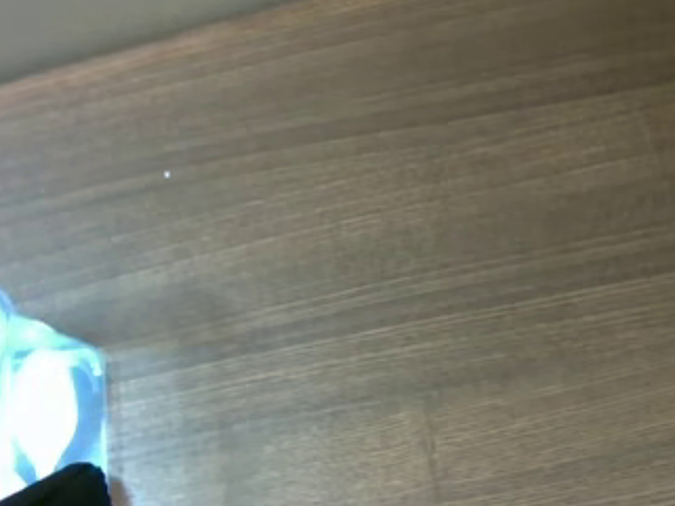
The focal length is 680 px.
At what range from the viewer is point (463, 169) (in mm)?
411

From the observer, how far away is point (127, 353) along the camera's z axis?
43.0cm

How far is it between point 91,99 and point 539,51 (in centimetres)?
30.4

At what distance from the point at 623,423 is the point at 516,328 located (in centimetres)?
7.6

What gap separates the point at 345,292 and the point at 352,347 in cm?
3.3

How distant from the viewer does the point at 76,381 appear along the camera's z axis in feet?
1.366

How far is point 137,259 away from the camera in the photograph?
0.447 metres

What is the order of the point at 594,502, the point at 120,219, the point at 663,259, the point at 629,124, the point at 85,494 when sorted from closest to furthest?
the point at 85,494 → the point at 594,502 → the point at 663,259 → the point at 629,124 → the point at 120,219

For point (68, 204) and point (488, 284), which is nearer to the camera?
point (488, 284)

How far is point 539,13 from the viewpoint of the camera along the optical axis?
0.430 m

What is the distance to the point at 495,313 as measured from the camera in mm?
379

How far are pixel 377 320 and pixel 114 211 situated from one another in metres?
0.189

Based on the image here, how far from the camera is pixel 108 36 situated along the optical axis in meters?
0.500

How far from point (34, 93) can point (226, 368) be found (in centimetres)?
25.0

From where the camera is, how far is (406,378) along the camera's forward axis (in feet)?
1.250

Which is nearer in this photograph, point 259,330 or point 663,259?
point 663,259

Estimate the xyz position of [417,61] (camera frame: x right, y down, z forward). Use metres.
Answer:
(0.053, -0.125, 0.441)

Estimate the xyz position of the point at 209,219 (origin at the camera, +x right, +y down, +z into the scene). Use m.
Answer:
(-0.078, -0.021, 0.444)

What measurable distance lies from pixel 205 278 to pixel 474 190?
17.2 centimetres

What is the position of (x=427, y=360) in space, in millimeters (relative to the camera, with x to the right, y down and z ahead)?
(52, 60, 381)

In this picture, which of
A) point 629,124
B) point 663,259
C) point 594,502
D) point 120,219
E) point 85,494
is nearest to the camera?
point 85,494

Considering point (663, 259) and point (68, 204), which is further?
point (68, 204)

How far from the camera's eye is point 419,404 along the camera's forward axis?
37.5 centimetres
